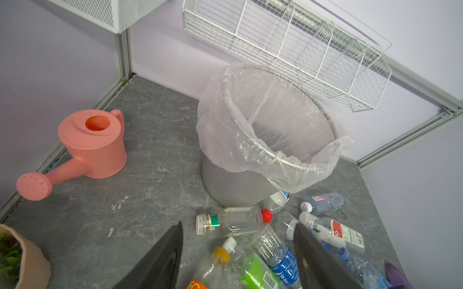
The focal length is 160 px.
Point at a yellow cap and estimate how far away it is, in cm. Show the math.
Location: (221, 252)
Endpoints: (215, 248), (229, 260)
Size in the image = sqrt((229 - 215)^2 + (260 - 248)^2) = 18 px
Real size ≈ 3.9 cm
Depth = focal length * real size / size in the image = 160 * 3.9 / 18 = 34.7 cm
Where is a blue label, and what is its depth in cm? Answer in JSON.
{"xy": [285, 270], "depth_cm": 37.9}
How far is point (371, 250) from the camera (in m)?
0.576
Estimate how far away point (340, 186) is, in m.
0.704
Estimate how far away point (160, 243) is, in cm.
7.6
